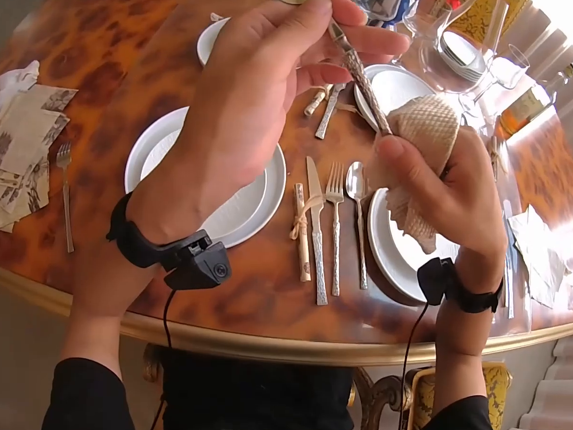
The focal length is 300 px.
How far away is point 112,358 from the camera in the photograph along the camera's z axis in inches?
8.98

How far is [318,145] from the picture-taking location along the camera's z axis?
1.564ft

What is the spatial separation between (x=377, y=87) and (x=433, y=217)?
1.362 feet

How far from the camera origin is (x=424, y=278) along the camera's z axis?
0.921ft

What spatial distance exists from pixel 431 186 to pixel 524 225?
1.853 feet

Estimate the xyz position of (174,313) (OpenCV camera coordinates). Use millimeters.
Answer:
(-147, 128, 354)

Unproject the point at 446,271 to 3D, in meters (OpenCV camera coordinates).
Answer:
(0.168, 0.060, 0.276)

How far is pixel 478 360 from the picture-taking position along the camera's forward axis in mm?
305

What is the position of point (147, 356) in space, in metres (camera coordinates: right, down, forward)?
(-0.324, 0.325, 0.575)

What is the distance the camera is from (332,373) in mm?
559

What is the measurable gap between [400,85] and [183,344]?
594mm

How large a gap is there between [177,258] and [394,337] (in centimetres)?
34.3

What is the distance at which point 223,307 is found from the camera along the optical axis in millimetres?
363

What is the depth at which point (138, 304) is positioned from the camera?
348 millimetres

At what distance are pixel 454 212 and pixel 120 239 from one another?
9.30 inches

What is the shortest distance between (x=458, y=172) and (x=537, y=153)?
0.830 metres

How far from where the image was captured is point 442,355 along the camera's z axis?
1.141 ft

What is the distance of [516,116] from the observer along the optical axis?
1.907 feet
